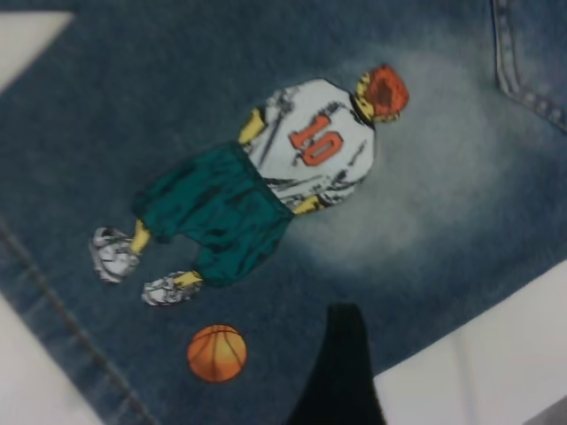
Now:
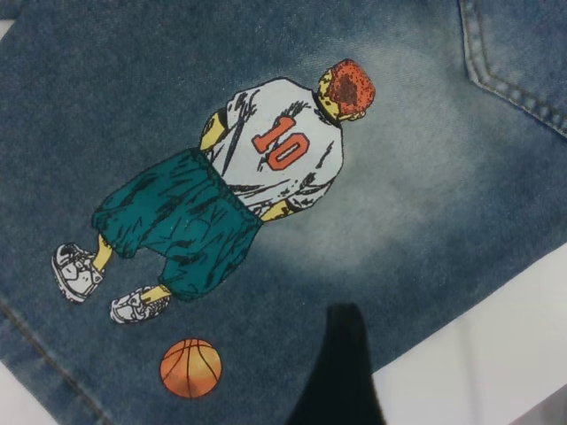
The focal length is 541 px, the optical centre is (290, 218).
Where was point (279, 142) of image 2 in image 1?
[314, 140]
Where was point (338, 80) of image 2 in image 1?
[375, 83]
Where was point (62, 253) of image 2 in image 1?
[101, 235]
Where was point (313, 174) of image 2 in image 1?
[344, 172]
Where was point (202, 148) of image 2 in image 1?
[240, 141]
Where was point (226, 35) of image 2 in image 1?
[269, 36]
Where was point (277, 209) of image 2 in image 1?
[309, 203]
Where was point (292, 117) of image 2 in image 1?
[328, 116]
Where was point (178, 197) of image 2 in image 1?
[215, 186]
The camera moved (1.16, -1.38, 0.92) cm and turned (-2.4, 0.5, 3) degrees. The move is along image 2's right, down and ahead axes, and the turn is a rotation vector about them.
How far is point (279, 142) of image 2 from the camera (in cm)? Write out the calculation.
In image 1: (314, 140)
Lens distortion: small
Corrected for the turn = (314, 140) rotated by (2.4, -0.5, -3) degrees = (305, 116)
Disparity in x = 305 - 279 = 26 px
Pixels from centre = 305 - 290 = 15 px
Depth = (focal length * move right - pixels from centre * move ahead) / disparity = (541 * 1.16 - 15 * 0.92) / 26 = (627.56 - 13.8) / 26 = 613.76 / 26 = 23.6 cm
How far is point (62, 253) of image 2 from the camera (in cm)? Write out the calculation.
In image 1: (101, 235)
Lens distortion: small
Corrected for the turn = (101, 235) rotated by (2.4, -0.5, -3) degrees = (96, 222)
Disparity in x = 96 - 62 = 34 px
Pixels from centre = 96 - 290 = -194 px
Depth = (focal length * move right - pixels from centre * move ahead) / disparity = (541 * 1.16 - (-194) * 0.92) / 34 = (627.56 - (-178.48)) / 34 = 806.04 / 34 = 23.7 cm
